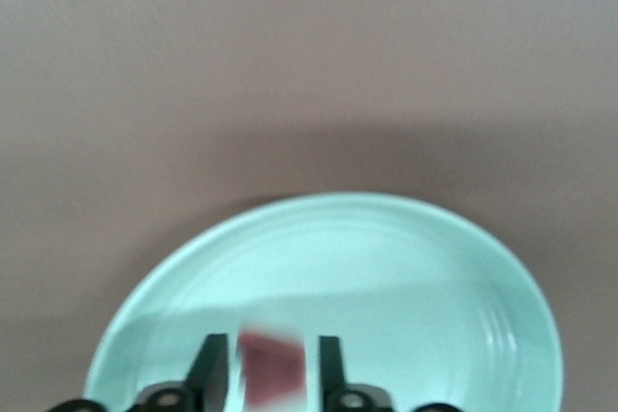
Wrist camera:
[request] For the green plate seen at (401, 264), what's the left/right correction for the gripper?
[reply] right by 51 mm
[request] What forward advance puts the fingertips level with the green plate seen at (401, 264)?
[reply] 41 mm
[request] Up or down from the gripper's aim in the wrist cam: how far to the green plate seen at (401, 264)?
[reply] up by 24 mm
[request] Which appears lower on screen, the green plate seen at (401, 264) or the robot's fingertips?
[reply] the robot's fingertips
